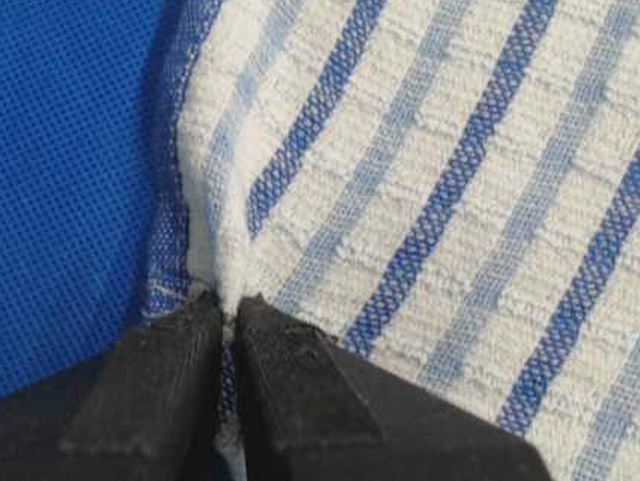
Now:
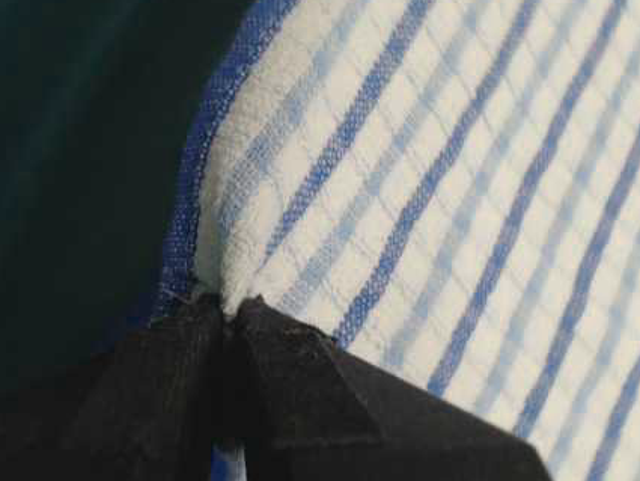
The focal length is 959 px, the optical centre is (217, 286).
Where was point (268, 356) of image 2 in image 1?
on the gripper
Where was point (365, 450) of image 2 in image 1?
on the gripper
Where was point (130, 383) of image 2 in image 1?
on the gripper
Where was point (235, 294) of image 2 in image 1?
moved
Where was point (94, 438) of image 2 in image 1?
on the gripper
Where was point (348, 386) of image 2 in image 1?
on the gripper
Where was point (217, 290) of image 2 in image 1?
moved
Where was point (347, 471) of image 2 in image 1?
on the gripper
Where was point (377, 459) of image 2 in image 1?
on the gripper
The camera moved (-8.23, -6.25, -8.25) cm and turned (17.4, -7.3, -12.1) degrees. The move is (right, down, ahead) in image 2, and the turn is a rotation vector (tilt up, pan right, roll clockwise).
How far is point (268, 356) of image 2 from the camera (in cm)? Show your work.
In image 1: it moves with the camera, so can't triangulate
Depth by eye ≈ 12.4 cm
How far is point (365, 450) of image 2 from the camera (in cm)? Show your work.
In image 1: it moves with the camera, so can't triangulate
Depth by eye ≈ 9.3 cm
